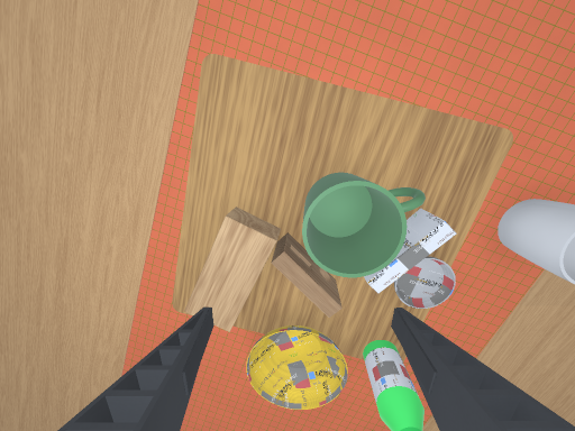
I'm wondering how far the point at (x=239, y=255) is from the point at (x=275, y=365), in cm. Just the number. 21.5
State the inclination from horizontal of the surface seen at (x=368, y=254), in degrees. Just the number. 89
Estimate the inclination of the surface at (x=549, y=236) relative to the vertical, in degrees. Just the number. 1
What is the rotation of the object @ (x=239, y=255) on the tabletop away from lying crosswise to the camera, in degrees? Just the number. 64
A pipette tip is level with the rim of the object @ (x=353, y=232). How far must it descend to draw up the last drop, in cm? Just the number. 9.4
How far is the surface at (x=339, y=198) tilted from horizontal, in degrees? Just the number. 0
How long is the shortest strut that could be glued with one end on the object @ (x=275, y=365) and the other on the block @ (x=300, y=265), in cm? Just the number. 4.3
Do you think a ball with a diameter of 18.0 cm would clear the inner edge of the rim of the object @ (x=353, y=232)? No.
